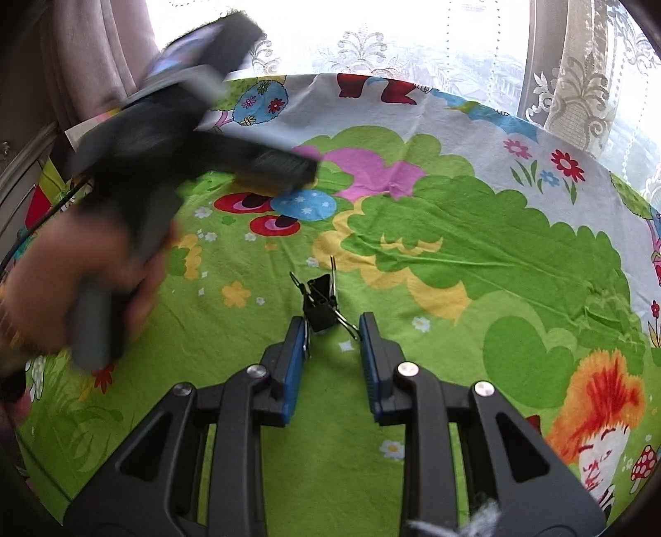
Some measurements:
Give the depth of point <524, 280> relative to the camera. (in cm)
13.3cm
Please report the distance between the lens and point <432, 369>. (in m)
0.110m
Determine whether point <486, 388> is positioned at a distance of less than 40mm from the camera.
nope
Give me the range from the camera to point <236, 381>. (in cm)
6.6cm
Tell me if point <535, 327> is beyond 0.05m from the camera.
yep
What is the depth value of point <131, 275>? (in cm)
9.1cm
